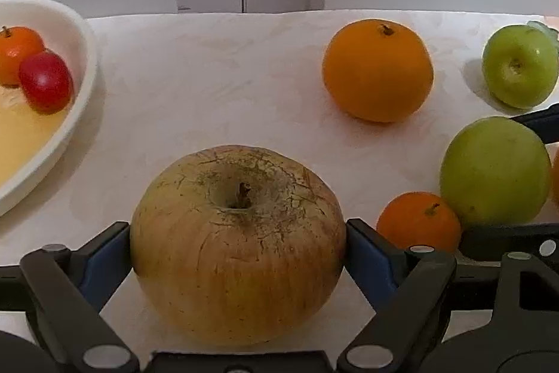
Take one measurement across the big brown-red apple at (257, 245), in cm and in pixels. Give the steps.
True size: about 6.4 cm
Edges: (131, 245), (345, 245)
Size in pixels = 345 - 131 = 214 px
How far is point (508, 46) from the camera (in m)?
0.229
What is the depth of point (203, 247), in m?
0.116
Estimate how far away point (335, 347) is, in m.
0.154
